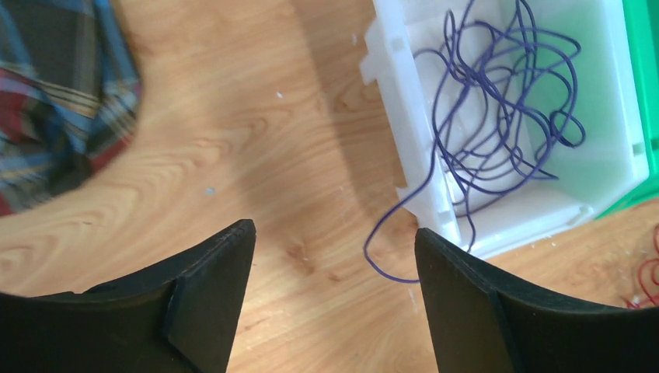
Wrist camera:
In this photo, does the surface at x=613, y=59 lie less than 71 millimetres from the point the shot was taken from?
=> nope
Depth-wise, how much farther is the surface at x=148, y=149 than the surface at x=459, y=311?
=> 133 millimetres
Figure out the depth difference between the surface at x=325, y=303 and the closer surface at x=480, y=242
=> 43 millimetres
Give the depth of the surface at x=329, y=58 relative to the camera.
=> 231 millimetres
